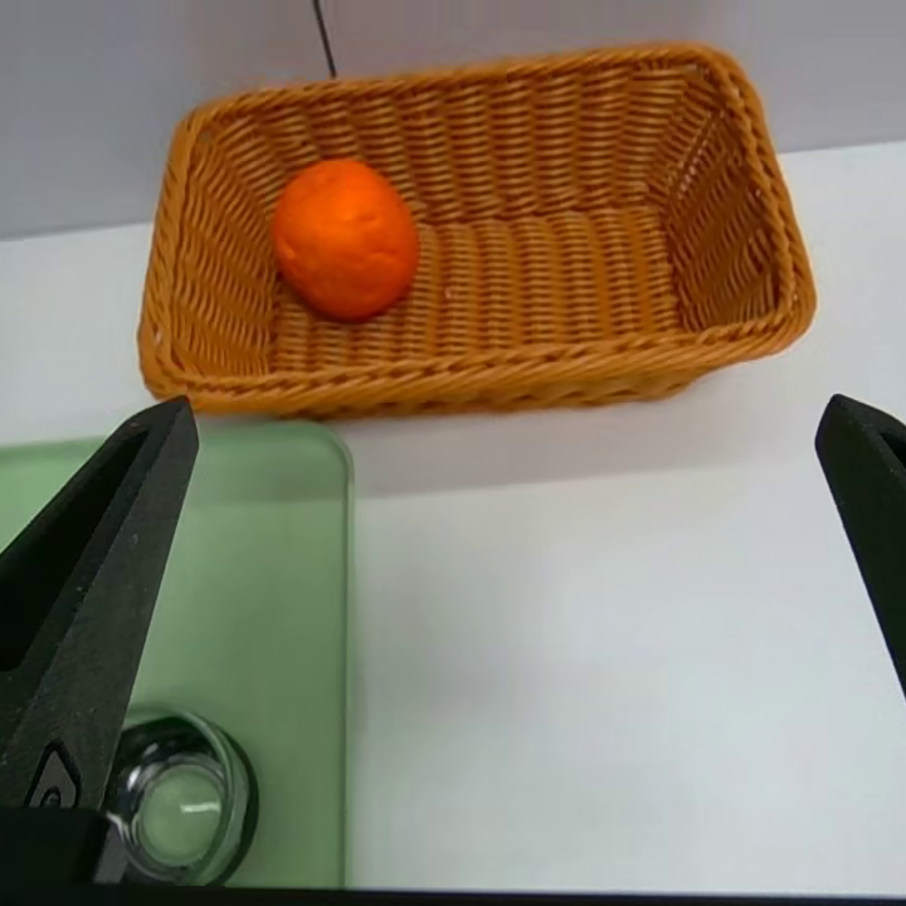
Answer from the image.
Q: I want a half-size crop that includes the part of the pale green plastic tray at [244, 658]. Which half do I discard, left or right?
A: Right
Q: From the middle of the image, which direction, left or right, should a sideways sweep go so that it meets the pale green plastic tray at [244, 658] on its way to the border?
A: Left
